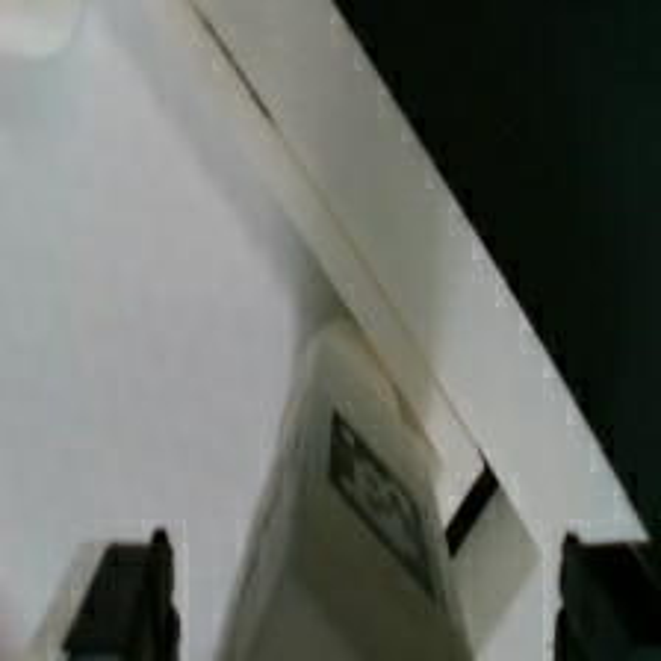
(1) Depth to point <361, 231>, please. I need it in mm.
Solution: 108 millimetres.
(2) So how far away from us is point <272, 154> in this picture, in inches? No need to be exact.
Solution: 4 inches.
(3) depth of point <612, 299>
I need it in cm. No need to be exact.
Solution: 13 centimetres.
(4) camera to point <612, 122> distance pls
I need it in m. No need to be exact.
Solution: 0.13 metres.
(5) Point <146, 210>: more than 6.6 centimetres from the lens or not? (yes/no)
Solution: Yes.
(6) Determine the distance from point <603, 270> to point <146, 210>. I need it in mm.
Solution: 131 millimetres.
